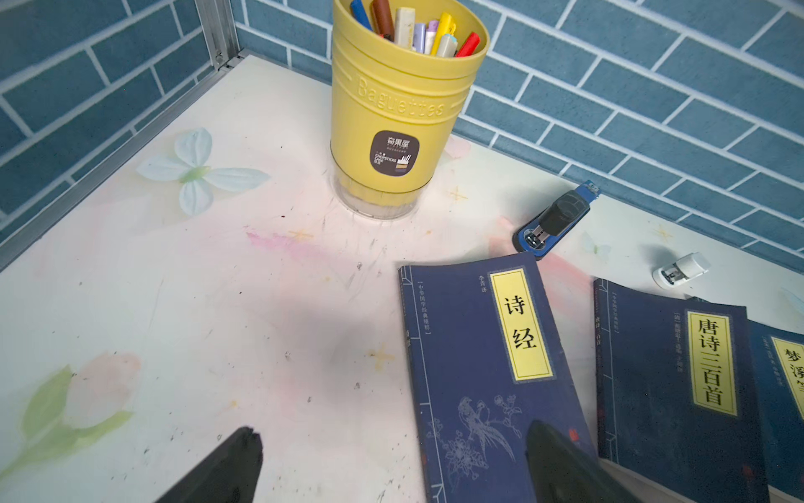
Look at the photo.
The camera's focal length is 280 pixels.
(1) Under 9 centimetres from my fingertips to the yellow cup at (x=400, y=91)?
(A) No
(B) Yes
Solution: (A)
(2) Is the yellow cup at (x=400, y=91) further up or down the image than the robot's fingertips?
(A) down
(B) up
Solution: (B)
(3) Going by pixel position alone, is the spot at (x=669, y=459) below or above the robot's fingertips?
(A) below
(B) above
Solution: (A)
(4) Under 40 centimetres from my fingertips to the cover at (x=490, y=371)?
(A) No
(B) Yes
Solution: (B)
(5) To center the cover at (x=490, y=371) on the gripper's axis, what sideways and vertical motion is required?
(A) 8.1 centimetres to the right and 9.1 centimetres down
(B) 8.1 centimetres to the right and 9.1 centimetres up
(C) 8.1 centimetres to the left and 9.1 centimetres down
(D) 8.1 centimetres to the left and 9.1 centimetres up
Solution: (A)
